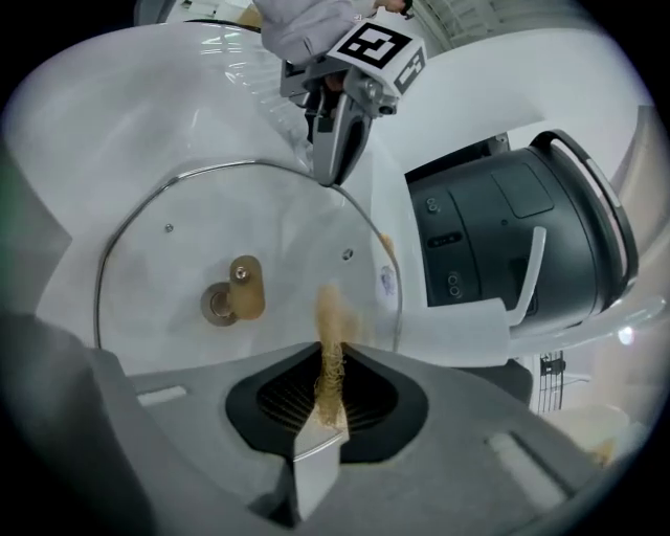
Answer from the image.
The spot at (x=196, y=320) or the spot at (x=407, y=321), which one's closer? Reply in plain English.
Looks like the spot at (x=407, y=321).
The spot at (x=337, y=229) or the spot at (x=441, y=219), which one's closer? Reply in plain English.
Looks like the spot at (x=337, y=229).
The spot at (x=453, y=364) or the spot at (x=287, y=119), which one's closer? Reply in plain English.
Looks like the spot at (x=453, y=364).
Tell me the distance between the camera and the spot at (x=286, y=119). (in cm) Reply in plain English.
Maybe 18 cm.
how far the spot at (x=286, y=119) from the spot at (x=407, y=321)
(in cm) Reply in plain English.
roughly 30 cm
